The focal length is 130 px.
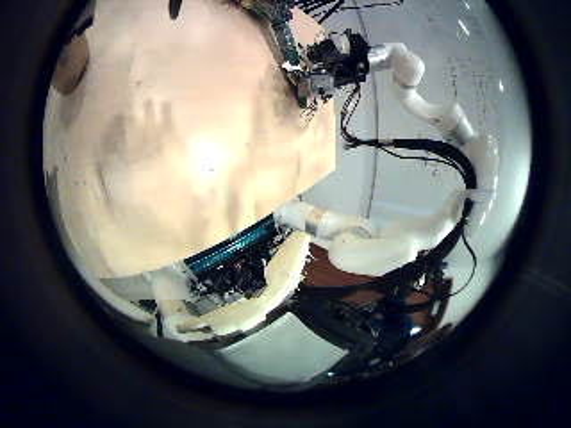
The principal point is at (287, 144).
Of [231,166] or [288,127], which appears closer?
[231,166]

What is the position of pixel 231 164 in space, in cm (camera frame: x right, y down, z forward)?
(-12.4, 4.5, 28.2)

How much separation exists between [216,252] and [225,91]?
43.2 centimetres

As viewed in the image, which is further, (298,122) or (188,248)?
(298,122)

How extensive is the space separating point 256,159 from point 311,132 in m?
0.256

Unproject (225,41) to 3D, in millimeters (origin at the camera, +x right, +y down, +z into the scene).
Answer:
(-139, -231, 239)

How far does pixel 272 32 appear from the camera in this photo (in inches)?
12.98

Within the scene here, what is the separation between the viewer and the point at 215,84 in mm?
240

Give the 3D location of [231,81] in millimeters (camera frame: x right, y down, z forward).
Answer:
(-123, -139, 265)

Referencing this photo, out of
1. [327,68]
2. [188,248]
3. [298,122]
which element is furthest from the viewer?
[298,122]

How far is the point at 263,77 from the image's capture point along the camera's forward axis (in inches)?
12.88

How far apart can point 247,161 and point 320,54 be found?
0.320m

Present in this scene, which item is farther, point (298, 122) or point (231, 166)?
point (298, 122)

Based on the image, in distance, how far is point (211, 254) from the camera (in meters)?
0.281

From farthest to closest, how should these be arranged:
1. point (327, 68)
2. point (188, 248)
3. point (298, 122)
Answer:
point (298, 122)
point (327, 68)
point (188, 248)

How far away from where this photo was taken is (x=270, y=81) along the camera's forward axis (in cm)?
34.6

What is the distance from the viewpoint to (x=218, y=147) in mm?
259

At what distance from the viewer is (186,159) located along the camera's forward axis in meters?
0.213

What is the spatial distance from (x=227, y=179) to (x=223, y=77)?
22.0 cm

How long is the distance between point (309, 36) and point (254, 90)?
401 mm

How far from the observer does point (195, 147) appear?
8.83 inches

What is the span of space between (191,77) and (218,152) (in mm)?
158

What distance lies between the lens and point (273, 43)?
34.0 centimetres
